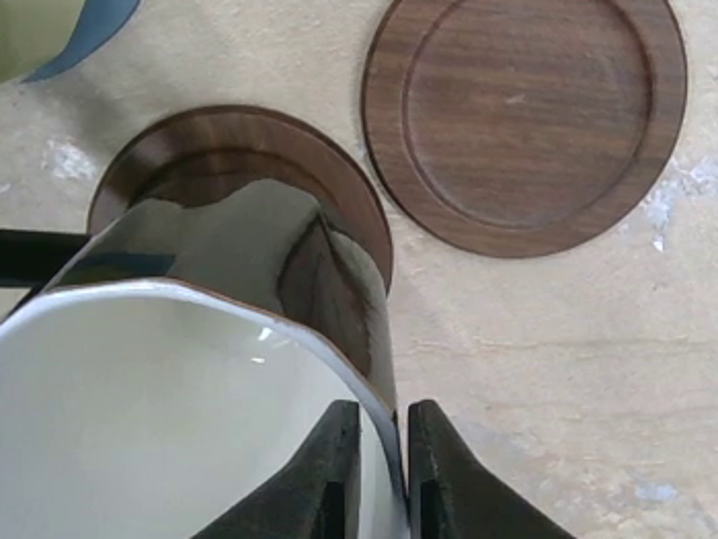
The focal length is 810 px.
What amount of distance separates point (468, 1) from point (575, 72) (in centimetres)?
3.5

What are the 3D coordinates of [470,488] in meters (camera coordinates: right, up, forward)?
(0.014, -0.027, 0.097)

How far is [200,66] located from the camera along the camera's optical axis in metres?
0.228

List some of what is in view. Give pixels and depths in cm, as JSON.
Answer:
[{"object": "black mug", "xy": [130, 421], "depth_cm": 17.5}, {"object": "dark brown coaster", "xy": [232, 144], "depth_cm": 22.9}]

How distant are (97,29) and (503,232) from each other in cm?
12.5

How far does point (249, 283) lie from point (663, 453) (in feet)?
0.645

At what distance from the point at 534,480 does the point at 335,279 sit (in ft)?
0.478

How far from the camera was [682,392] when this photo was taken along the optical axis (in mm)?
264

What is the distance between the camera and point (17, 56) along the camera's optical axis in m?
0.159

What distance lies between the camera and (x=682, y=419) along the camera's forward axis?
26.7 centimetres

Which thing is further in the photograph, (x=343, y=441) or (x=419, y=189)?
(x=419, y=189)

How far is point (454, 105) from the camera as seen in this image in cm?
22.5

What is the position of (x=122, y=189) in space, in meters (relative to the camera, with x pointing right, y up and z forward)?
(-0.068, 0.022, 0.235)

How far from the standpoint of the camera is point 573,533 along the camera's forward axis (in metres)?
0.285

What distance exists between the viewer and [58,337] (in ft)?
0.493

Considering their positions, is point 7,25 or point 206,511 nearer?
point 7,25

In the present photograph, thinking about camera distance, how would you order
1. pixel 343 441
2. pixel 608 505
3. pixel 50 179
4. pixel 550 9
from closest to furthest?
pixel 343 441 < pixel 550 9 < pixel 50 179 < pixel 608 505

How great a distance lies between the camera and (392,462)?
134mm
